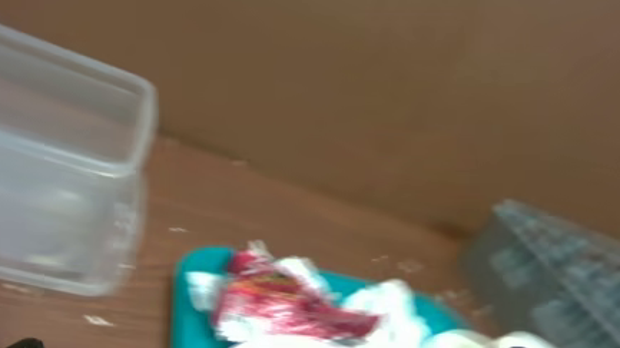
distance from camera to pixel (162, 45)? About 53.8 cm
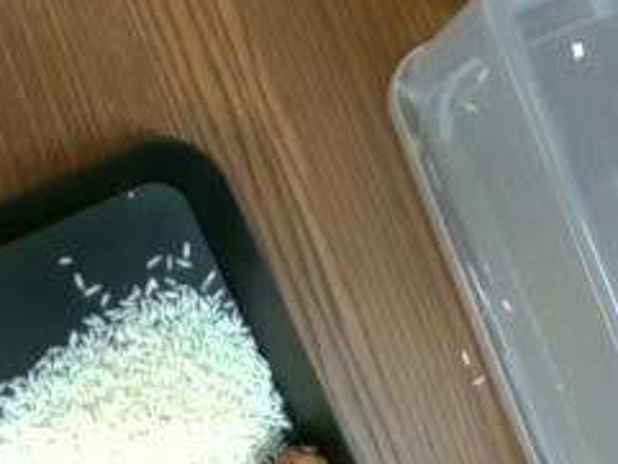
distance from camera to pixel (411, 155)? About 36.9 cm
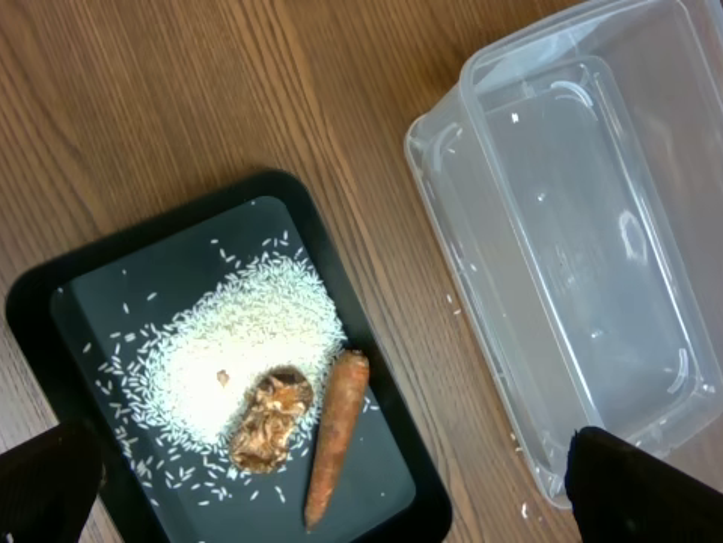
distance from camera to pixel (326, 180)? About 34.8 cm
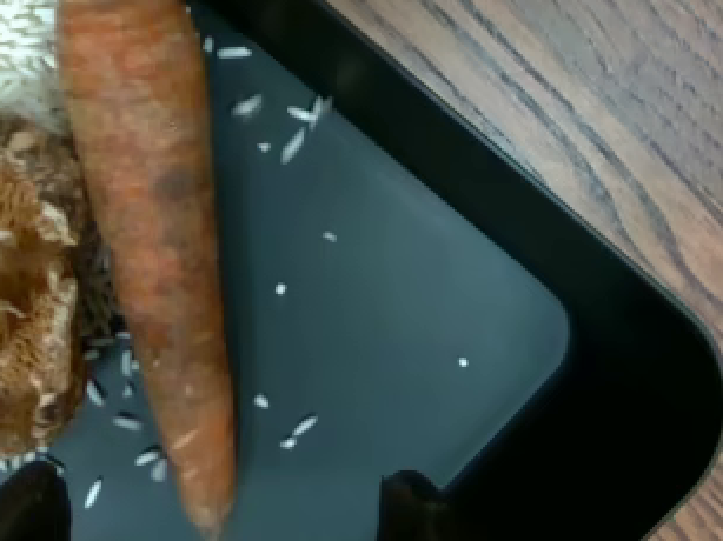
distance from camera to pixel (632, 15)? About 17.0 cm
